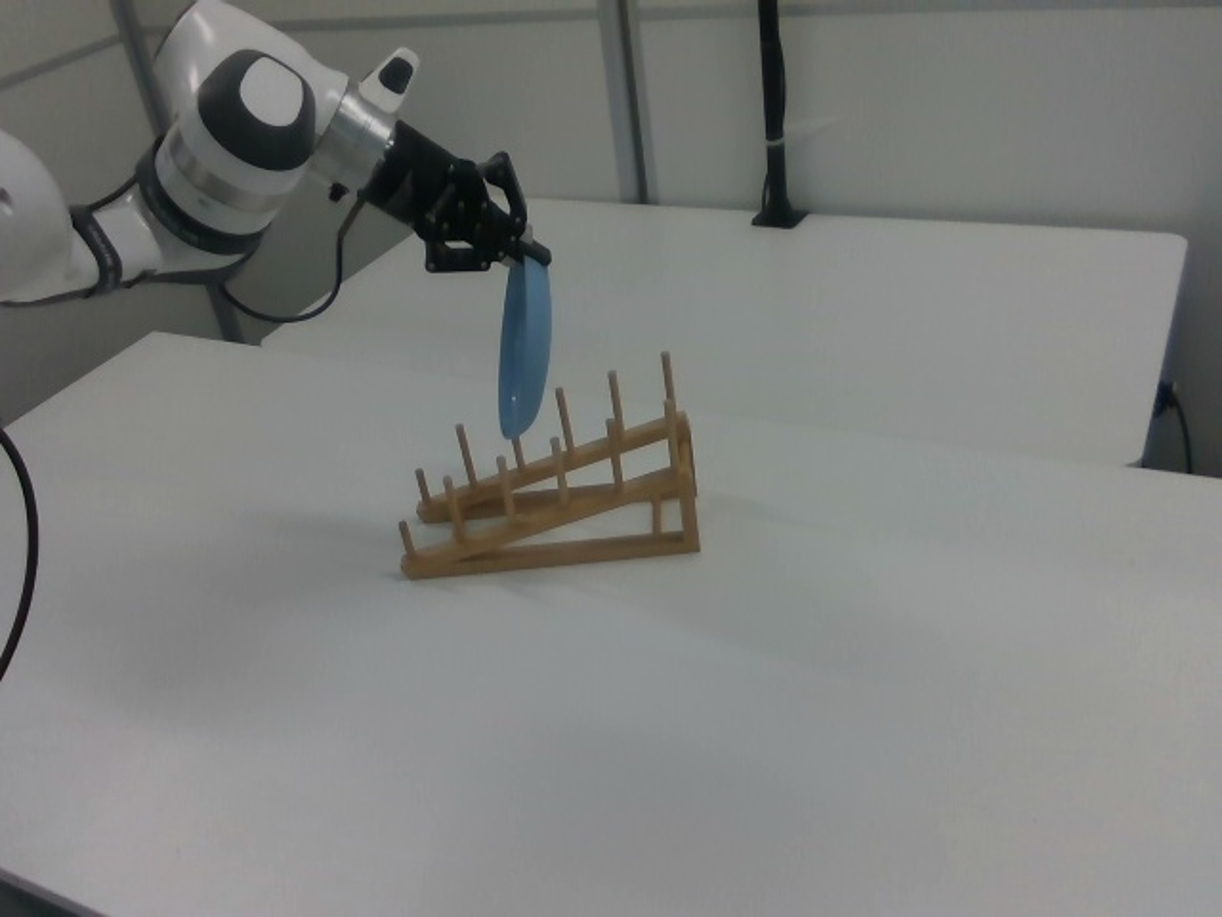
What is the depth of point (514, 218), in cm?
103.7
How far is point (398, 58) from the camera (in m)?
0.978
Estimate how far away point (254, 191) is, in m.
0.872
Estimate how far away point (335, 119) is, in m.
0.939
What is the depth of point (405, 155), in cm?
97.6
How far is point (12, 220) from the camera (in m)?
0.679
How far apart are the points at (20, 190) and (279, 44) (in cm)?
30.7
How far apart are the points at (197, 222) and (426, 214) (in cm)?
21.0
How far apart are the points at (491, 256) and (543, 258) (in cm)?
4.7
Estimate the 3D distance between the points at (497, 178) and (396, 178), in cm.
8.9
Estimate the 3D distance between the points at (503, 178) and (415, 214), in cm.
8.3
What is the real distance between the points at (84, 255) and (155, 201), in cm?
8.6
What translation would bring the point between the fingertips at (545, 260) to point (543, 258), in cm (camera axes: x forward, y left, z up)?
-1.4, 0.1, -0.1
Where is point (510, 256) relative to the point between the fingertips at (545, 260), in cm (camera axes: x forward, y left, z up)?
-1.4, 3.1, 0.1
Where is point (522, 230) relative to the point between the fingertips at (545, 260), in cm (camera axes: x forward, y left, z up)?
-2.7, 1.9, 2.3
